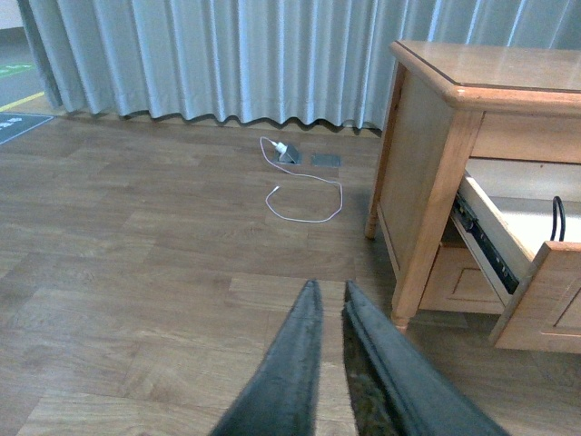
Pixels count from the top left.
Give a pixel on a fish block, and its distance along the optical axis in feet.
Can't see any fish block.
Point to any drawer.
(495, 228)
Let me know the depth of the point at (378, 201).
About 3.1 ft.
